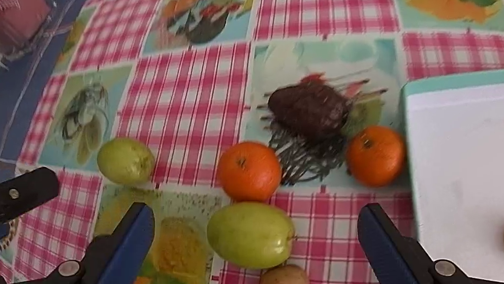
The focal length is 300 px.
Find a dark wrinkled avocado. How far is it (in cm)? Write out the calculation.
Position in the image: (313, 110)
Opposite edges: (295, 131), (322, 83)
Size in the image = sqrt((322 - 295)**2 + (131 - 83)**2) = 55 px
True size ~ 3.5 cm
Depth = focal length * true size / size in the image = 300 * 3.5 / 55 = 19.1 cm
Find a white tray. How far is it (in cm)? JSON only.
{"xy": [486, 168], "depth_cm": 15.0}
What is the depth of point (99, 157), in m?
0.207
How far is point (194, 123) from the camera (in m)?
0.233
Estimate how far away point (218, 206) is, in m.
0.198
